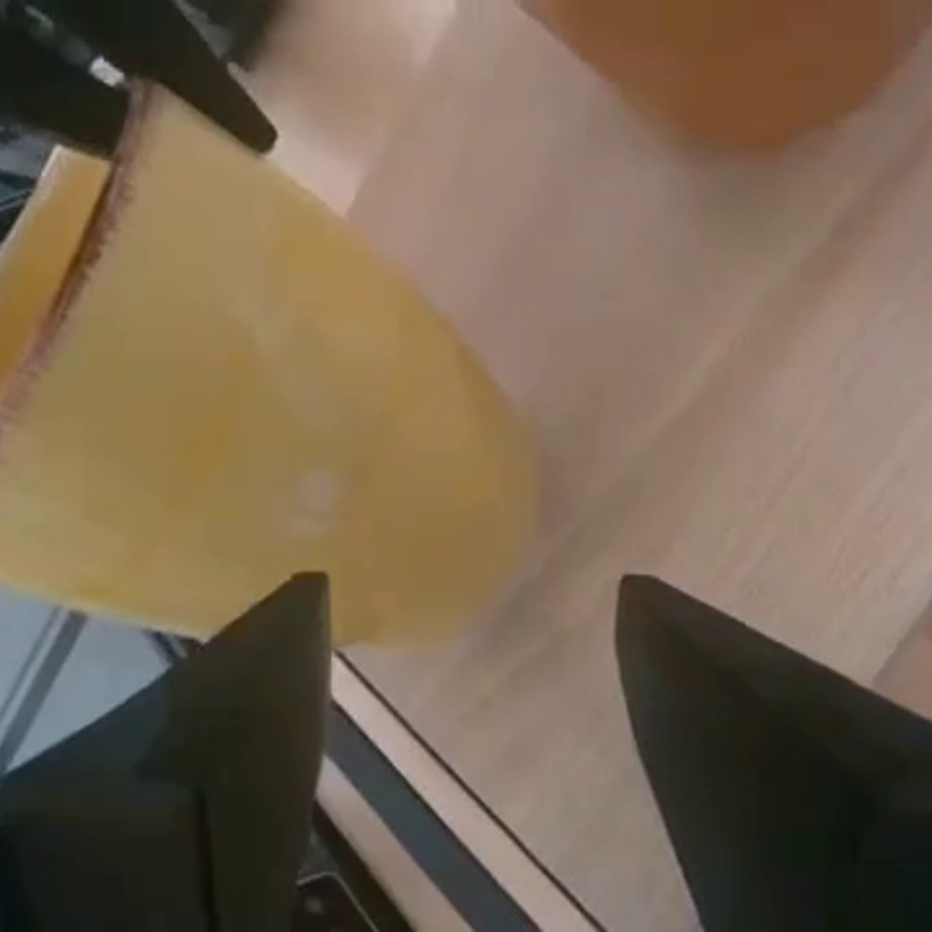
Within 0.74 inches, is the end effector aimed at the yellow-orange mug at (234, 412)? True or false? False.
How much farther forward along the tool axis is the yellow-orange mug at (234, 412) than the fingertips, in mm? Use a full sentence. Looking down the gripper's axis, the fingertips are behind the yellow-orange mug at (234, 412) by 29 millimetres.
